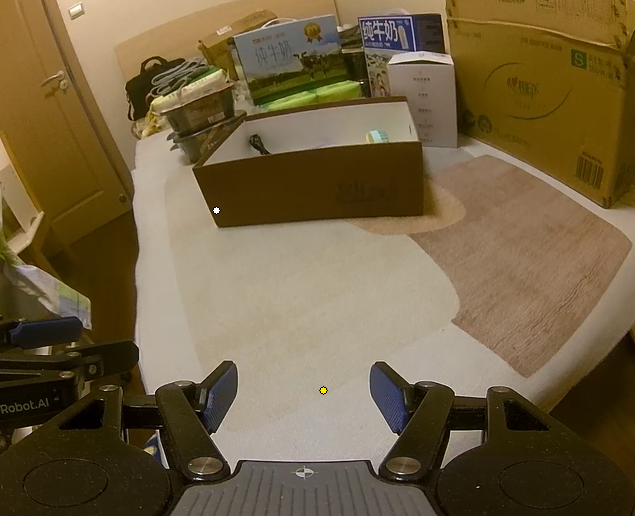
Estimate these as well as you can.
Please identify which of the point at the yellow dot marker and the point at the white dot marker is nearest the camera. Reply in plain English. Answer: Pretty sure it's the point at the yellow dot marker.
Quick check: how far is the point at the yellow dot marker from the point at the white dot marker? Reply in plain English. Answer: They're about 356 millimetres apart.
